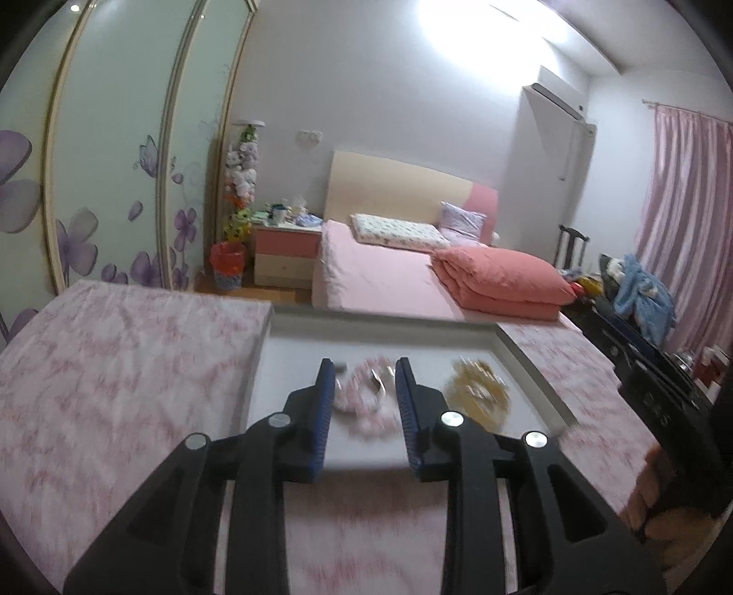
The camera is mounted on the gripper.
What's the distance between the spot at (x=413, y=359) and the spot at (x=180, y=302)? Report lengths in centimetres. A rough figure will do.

Best guess: 34cm.

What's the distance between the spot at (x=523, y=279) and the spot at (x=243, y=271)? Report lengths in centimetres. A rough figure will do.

Best guess: 187cm.

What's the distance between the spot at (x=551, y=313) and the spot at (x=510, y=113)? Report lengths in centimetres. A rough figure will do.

Best guess: 195cm.

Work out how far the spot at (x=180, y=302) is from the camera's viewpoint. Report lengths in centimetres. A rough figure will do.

Somewhere near 35cm.

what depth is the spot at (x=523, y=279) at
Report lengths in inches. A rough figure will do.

The depth is 48in.

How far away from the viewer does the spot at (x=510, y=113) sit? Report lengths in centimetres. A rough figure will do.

195cm.

